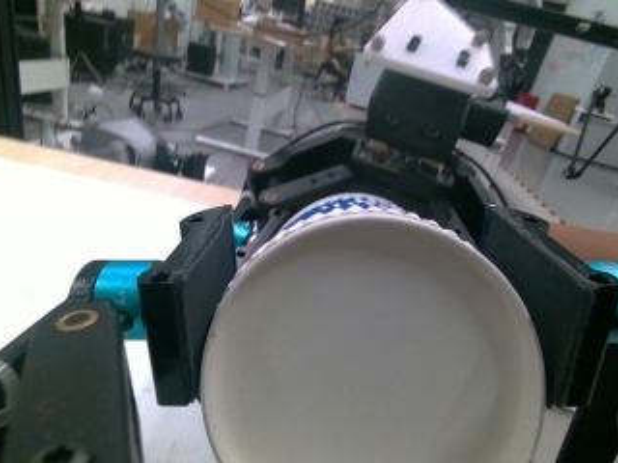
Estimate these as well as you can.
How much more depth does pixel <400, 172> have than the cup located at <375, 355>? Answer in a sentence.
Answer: From the camera, pixel <400, 172> is more distant than the cup located at <375, 355> by 4.3 inches.
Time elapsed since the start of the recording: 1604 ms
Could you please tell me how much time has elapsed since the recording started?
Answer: 1604 ms
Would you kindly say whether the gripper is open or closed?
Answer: The gripper is partly open, with its fingers on either side of a round white object.
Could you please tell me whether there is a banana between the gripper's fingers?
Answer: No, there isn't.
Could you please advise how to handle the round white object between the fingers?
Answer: Grip gently and keep it steady.
